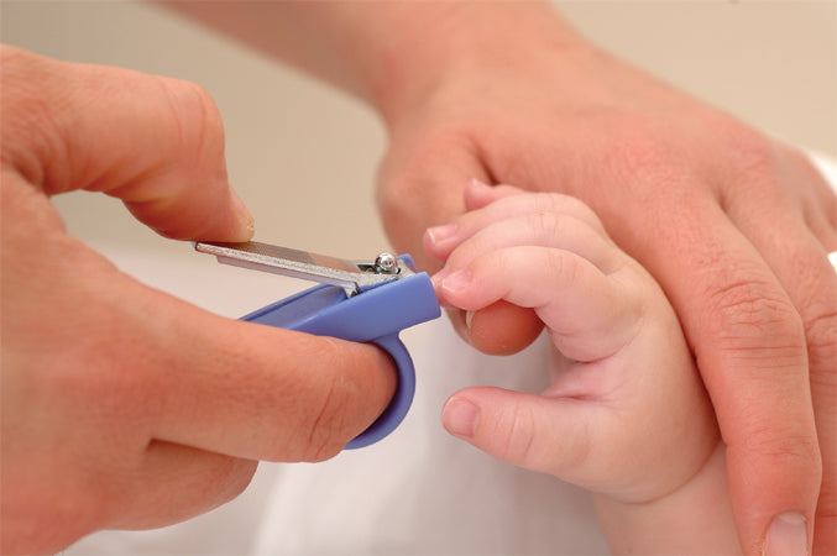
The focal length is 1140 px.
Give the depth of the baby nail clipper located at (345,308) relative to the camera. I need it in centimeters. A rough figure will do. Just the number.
19

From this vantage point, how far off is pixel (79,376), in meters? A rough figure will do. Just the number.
0.16

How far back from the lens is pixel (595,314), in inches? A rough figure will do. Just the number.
8

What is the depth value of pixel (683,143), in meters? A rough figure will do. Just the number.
0.26

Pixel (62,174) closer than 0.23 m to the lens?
yes

